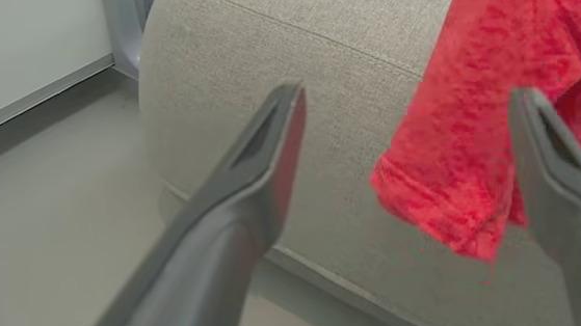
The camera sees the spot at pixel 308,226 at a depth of 0.448 m.
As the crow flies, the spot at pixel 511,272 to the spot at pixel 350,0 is 0.235 m.
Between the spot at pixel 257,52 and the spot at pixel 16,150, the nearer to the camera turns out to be the spot at pixel 257,52.
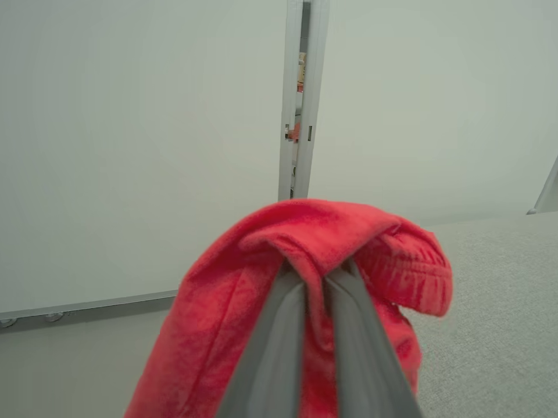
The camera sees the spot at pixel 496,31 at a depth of 0.640 m.
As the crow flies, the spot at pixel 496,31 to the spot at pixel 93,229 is 1.063 m.
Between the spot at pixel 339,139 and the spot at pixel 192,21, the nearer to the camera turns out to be the spot at pixel 192,21.
